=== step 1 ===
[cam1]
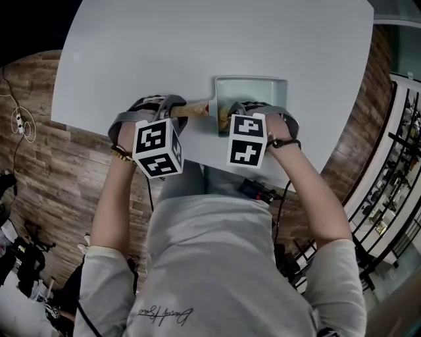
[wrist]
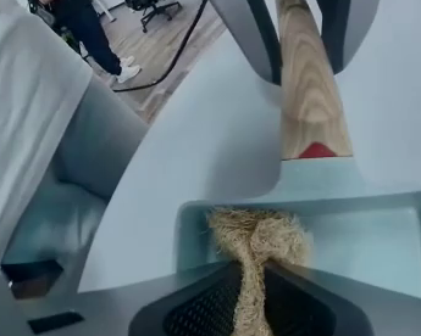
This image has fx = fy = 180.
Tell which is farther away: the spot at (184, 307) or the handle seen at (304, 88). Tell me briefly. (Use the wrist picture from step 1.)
Probably the handle seen at (304, 88).
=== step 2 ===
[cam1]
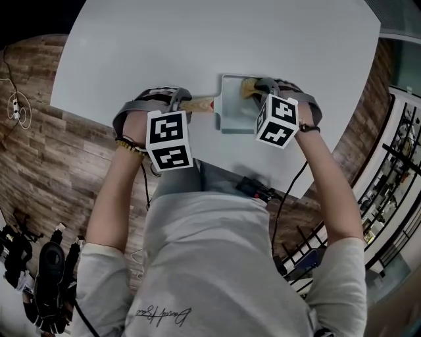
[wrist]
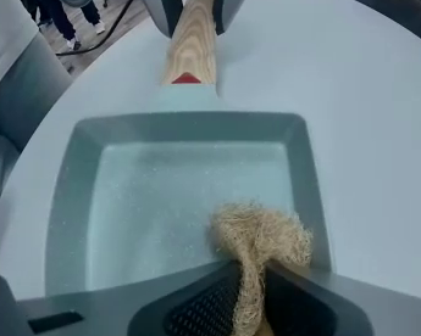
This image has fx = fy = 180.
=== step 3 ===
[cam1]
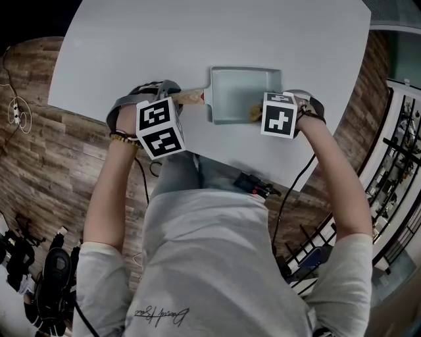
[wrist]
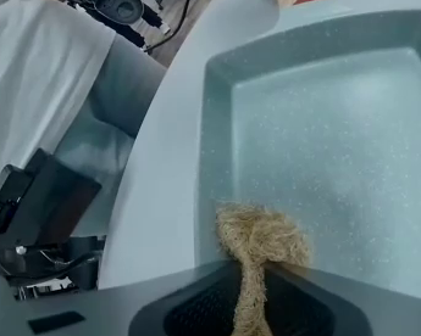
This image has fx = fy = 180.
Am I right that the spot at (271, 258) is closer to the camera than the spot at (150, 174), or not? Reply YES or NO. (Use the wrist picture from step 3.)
YES.
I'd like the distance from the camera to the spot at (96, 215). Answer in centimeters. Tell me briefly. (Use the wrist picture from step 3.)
It's 26 cm away.
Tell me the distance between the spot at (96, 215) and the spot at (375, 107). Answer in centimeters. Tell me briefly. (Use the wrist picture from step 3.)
About 34 cm.
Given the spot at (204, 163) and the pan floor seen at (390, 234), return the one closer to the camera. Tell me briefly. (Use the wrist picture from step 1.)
The pan floor seen at (390, 234) is closest.
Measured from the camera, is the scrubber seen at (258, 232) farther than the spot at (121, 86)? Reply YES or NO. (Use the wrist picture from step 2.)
NO.
